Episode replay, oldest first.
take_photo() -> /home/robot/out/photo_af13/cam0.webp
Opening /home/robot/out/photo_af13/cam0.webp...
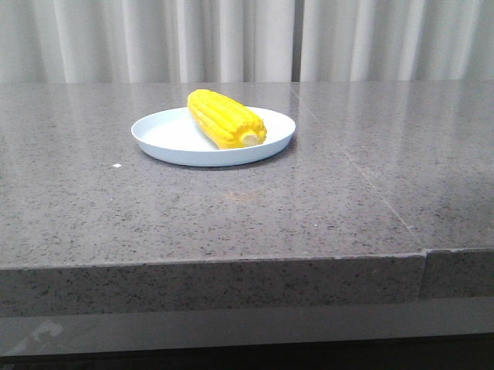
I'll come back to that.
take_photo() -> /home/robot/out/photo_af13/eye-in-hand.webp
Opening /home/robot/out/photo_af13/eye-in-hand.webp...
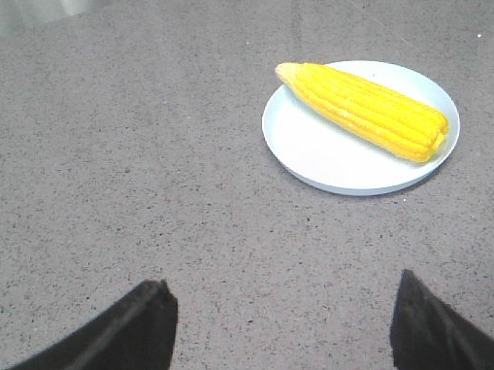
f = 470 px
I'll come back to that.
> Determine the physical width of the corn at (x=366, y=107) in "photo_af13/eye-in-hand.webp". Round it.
~5 cm
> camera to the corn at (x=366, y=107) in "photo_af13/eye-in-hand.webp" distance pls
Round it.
~42 cm
